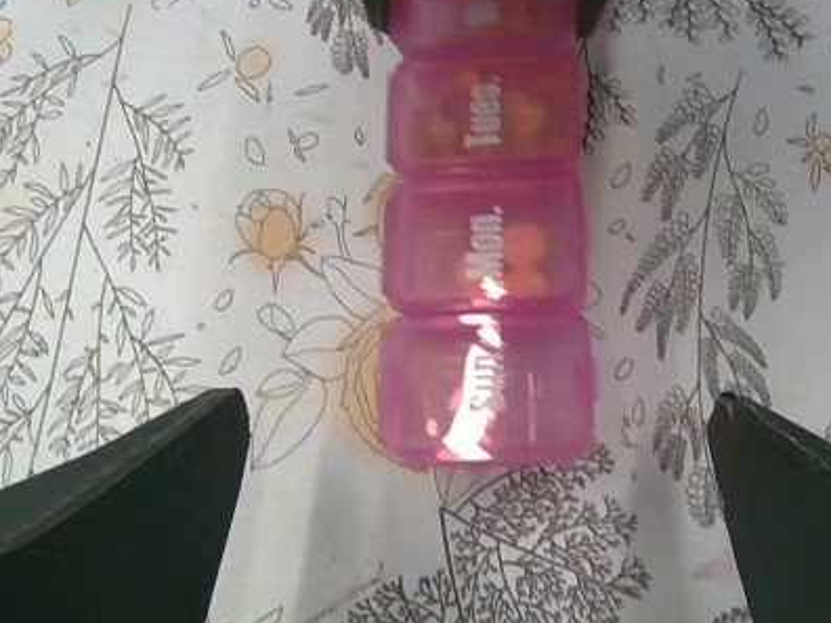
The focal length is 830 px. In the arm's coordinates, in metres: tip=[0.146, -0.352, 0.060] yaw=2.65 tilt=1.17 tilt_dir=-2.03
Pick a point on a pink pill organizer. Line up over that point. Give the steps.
Pink pill organizer: pixel (492, 108)
Spot straight below the gripper: (483, 420)
Error right in the picture ≈ 0.002 m
Error up in the picture ≈ 0.062 m
Picture right, in the arm's axes = (cos(yaw), sin(yaw)) = (cos(2.65), sin(2.65)) = (-0.882, 0.472)
Picture up, in the arm's axes = (-sin(yaw), cos(yaw)) = (-0.472, -0.882)
Move = error right · picture right + error up · picture up = 0.002 · (-0.882, 0.472) + 0.062 · (-0.472, -0.882) = (-0.031, -0.054) m
Goal = tip + move = (0.146, -0.352) + (-0.031, -0.054) = (0.115, -0.406) m
Distance to move = √((-0.031)² + (-0.054)²) = 0.062 m
Already lined up (within 0.02 m)? 0.062 ≥ 0.02, so no
